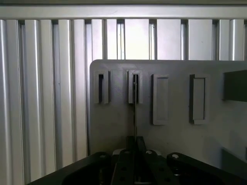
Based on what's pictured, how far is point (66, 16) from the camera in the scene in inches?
7.17

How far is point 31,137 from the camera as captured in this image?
0.609ft

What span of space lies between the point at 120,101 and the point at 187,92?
81 mm

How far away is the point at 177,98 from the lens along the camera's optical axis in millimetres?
183

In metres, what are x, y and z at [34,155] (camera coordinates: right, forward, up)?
(-0.110, 0.186, -0.076)

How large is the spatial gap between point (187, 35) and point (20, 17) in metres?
0.204

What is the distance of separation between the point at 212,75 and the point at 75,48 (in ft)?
0.558

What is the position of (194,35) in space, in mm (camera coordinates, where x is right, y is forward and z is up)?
(88, 187, 74)

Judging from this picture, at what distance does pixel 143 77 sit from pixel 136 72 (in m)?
0.023

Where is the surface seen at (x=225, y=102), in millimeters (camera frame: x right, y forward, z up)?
(126, 186, -10)

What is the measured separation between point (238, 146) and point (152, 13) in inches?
7.79

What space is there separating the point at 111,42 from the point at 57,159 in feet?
0.525

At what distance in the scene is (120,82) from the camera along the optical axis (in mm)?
182

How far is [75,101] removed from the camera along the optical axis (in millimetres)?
187

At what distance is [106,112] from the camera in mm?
184

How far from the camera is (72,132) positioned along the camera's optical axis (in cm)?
18.8

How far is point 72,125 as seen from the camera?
0.617 ft

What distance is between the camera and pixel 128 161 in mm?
94
